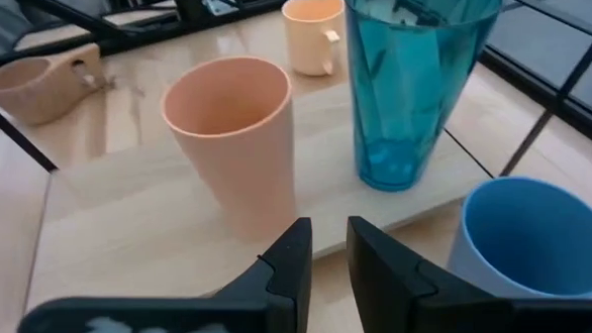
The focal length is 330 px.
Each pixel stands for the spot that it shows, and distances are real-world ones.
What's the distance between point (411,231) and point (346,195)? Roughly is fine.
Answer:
8 cm
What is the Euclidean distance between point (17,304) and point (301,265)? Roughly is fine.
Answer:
36 cm
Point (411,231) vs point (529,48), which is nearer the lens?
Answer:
point (411,231)
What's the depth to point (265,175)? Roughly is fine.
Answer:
20 cm
